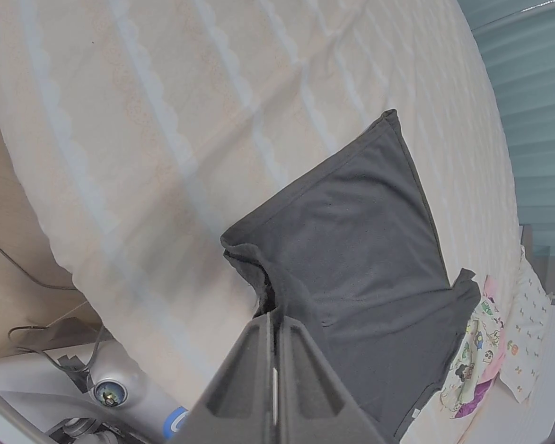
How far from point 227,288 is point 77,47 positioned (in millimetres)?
237

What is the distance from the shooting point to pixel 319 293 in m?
0.25

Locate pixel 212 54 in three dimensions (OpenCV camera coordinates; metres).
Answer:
(-0.059, -0.151, 0.187)

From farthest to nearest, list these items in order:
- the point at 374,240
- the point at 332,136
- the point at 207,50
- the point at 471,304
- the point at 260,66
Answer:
the point at 471,304, the point at 374,240, the point at 332,136, the point at 260,66, the point at 207,50

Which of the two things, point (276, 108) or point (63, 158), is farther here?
point (276, 108)

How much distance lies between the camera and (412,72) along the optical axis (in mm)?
362

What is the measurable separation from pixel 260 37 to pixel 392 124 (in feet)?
0.69

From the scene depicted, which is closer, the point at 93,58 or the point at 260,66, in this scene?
the point at 93,58

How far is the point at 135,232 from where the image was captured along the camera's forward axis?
0.17 m

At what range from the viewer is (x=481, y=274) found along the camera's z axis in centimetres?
59.3

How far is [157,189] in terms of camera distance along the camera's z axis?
0.17 metres

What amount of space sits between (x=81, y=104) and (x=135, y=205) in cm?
8.8

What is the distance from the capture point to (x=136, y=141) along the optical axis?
164mm

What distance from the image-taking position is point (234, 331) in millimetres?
213

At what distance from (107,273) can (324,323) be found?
0.21 metres

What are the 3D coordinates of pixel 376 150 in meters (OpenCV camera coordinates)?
(0.127, -0.090, 0.293)

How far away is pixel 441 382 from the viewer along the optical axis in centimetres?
46.0

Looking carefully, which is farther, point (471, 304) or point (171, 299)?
point (471, 304)

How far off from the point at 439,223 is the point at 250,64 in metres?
0.42

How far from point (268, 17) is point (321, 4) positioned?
10.6 centimetres

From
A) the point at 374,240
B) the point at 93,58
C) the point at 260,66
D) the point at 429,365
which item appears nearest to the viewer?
the point at 93,58

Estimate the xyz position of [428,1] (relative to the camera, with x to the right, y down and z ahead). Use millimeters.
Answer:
(437, -610, 460)

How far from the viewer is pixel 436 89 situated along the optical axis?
41.7 cm
